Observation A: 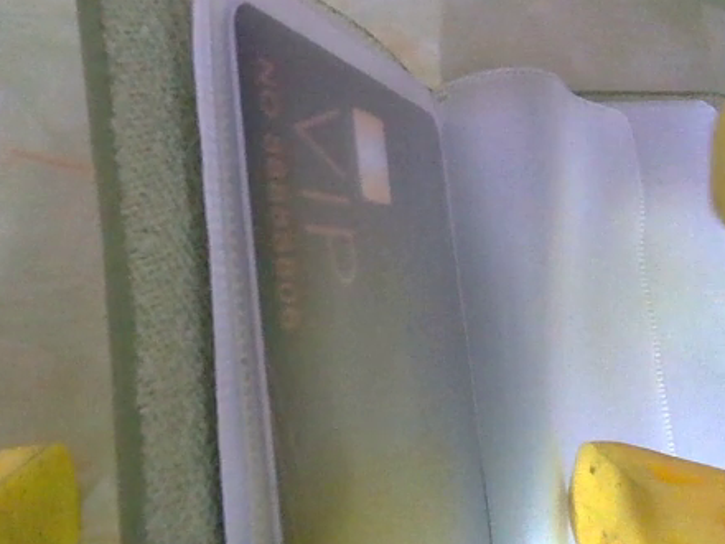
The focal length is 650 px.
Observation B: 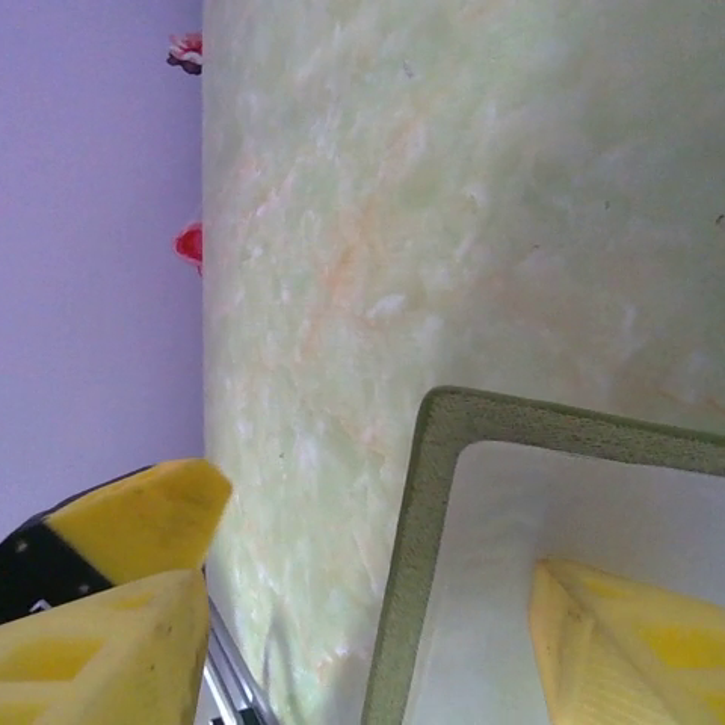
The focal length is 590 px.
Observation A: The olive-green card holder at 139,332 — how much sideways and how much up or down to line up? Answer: About 1.4 centimetres to the left and 4.1 centimetres up.
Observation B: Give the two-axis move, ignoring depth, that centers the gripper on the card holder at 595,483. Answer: 3.6 centimetres to the right and 1.5 centimetres up should do it.
